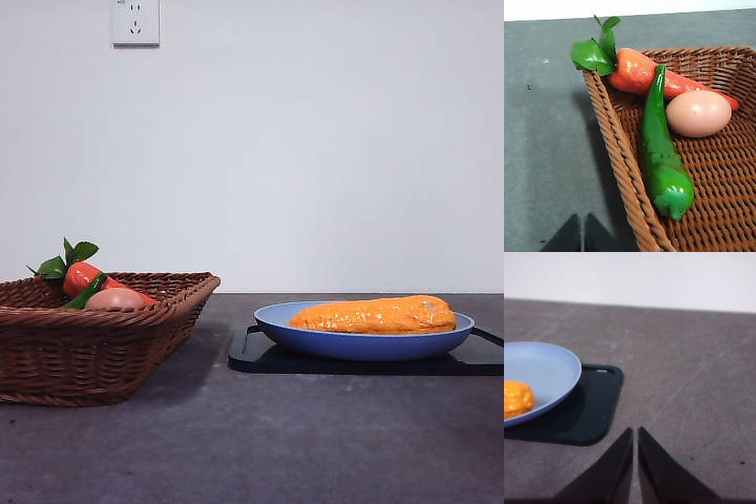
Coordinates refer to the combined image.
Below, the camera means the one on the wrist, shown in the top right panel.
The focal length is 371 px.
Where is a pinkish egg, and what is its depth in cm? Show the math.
Position in the image: (698, 112)
Endpoints: (666, 113), (731, 113)
Size in pixels = 731 - 666 = 65 px
Real size ~ 5.9 cm
Depth = focal length * real size / size in pixels = 371 * 5.9 / 65 = 33.7 cm
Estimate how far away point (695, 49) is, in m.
0.417
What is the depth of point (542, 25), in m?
0.703
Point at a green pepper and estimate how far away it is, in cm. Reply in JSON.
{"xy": [663, 159], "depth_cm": 27.8}
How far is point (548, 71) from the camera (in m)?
0.525
